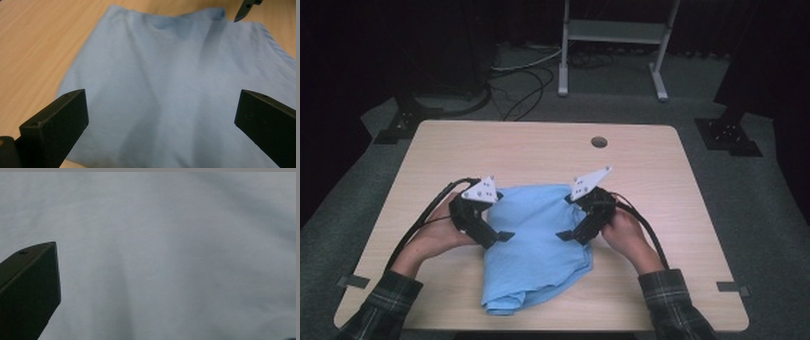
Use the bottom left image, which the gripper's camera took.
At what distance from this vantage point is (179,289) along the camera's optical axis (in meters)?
0.15

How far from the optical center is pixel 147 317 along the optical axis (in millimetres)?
150

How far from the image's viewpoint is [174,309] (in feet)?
0.49

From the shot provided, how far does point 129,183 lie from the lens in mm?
188

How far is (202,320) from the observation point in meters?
0.15

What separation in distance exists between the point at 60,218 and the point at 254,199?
13.0 centimetres

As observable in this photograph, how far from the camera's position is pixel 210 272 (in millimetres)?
158

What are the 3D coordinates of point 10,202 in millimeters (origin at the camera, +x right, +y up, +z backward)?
(-95, 37, -187)

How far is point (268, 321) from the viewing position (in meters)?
0.15

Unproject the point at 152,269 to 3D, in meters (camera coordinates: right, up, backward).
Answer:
(0.003, -0.008, -0.161)

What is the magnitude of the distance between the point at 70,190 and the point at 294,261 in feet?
0.50

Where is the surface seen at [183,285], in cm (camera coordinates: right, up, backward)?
(2.0, -1.7, -15.6)

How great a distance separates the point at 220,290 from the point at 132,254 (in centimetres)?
5.6

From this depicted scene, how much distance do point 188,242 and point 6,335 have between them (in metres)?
0.12

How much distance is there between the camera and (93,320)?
15.0 centimetres

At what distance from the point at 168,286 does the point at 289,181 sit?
0.12 m

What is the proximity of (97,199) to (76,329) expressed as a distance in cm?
8.5

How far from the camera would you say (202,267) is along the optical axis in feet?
0.52
